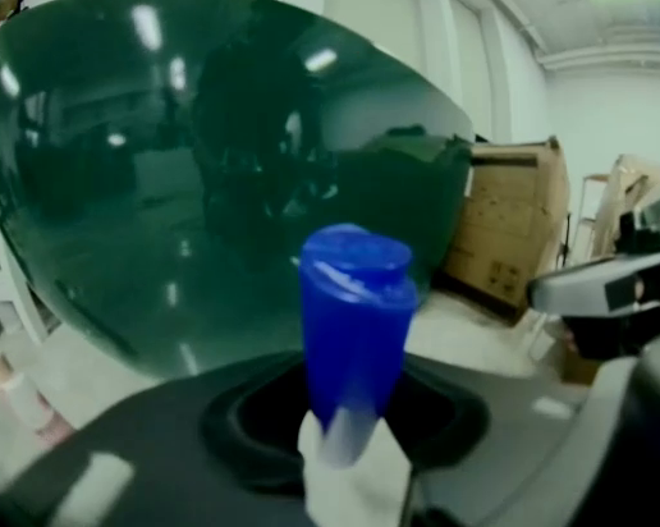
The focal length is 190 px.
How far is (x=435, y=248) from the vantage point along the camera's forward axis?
1.350ft

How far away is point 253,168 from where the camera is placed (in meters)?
0.176

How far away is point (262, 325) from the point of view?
0.278 m

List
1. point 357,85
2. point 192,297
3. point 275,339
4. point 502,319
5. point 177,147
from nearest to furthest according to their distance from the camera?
1. point 177,147
2. point 357,85
3. point 192,297
4. point 275,339
5. point 502,319

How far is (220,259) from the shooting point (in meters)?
0.209

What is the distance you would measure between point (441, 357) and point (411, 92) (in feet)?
1.662

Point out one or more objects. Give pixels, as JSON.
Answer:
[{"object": "bottle", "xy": [356, 311]}]

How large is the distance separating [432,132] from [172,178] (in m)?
0.357

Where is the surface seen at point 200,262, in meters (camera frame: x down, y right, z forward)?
(0.000, -0.149, 0.200)

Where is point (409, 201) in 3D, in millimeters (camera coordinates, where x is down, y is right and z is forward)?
(-102, 131, 292)

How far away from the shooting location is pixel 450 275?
0.608 m

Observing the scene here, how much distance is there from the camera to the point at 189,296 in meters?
0.213

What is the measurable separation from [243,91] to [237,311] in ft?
0.841

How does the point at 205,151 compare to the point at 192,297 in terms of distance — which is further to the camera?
the point at 192,297

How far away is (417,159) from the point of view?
0.259 meters

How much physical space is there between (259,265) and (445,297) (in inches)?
24.94

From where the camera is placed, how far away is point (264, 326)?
280 millimetres

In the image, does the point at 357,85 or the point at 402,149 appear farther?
the point at 402,149
